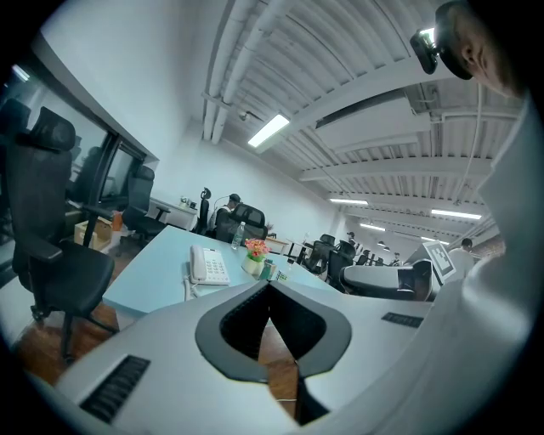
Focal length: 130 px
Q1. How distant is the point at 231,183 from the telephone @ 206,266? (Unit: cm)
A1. Approx. 310.5 centimetres

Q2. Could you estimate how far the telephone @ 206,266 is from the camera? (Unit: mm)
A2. Approx. 488 millimetres

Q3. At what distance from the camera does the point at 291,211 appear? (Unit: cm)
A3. Approx. 430.4 centimetres

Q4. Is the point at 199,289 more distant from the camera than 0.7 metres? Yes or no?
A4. No

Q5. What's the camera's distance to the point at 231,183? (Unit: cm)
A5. Approx. 329.3 centimetres

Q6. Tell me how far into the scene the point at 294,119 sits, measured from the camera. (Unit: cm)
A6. Approx. 196.1 centimetres

